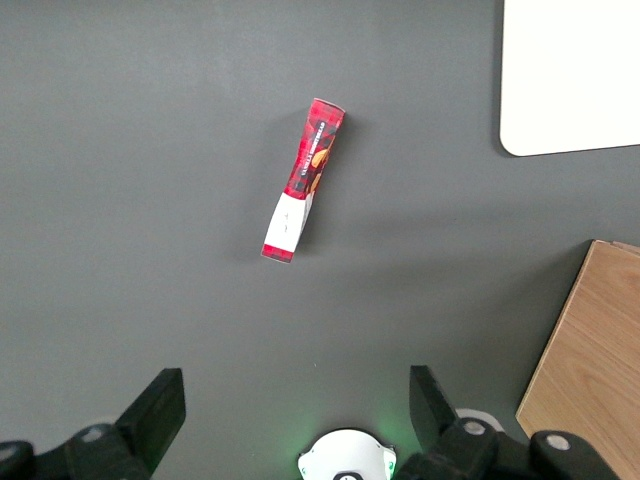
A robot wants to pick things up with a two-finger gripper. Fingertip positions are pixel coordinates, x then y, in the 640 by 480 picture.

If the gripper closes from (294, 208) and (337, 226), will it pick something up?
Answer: No

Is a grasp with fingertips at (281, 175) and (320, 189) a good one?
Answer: Yes

